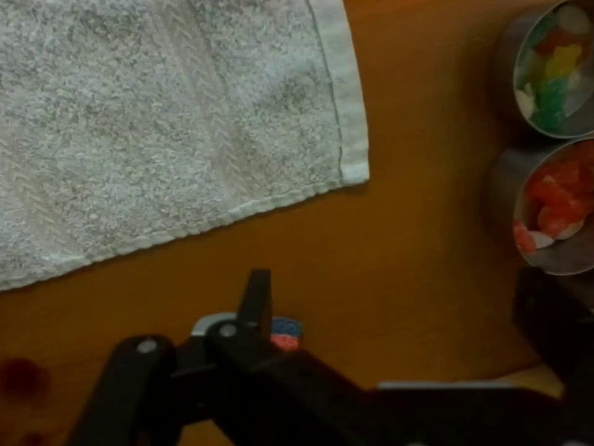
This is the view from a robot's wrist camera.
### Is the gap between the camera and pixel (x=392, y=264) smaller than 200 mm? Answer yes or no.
no

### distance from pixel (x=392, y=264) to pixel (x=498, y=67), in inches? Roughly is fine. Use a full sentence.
In the real scene, pixel (x=392, y=264) and pixel (x=498, y=67) are separated by 4 in, point to point.

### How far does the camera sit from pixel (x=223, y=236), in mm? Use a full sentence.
The distance between the lens and pixel (x=223, y=236) is 236 mm.

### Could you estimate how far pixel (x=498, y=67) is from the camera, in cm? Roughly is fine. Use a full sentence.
Pixel (x=498, y=67) lies at roughly 22 cm from the camera.

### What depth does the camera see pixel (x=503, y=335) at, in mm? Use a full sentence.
The camera sees pixel (x=503, y=335) at a depth of 278 mm.

